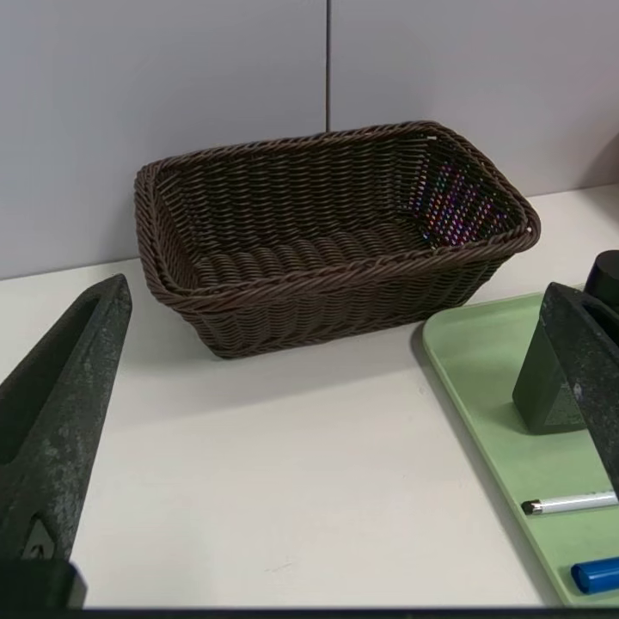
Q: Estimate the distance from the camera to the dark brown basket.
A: The depth is 56.3 cm.
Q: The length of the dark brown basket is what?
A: About 29.4 cm.
